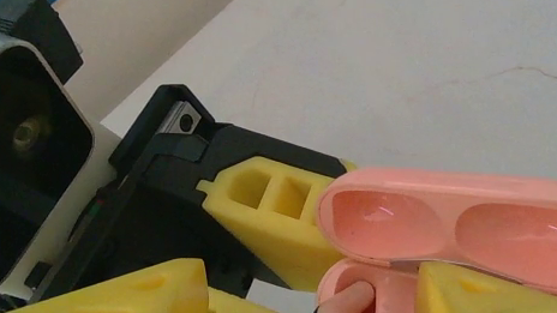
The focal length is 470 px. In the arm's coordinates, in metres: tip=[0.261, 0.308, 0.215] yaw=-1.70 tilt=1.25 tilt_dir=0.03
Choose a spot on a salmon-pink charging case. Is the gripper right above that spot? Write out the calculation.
Salmon-pink charging case: at (537, 233)
Spot straight below the gripper: (333, 299)
Offset right in the picture ≈ 0.043 m
Offset up in the picture ≈ 0.005 m
Picture right, in the arm's axes = (cos(yaw), sin(yaw)) = (cos(-1.70), sin(-1.70)) = (-0.129, -0.992)
Picture up, in the arm's axes = (-sin(yaw), cos(yaw)) = (0.992, -0.129)
Move = offset right × picture right + offset up × picture up = 0.043 × (-0.129, -0.992) + 0.005 × (0.992, -0.129) = (-0.001, -0.043) m
New position = tip + move = (0.261, 0.308) + (-0.001, -0.043) = (0.260, 0.265) m
Length of the move = √((-0.001)² + (-0.043)²) = 0.043 m
Lined up (within 0.02 m)? 0.043 ≥ 0.02, so no
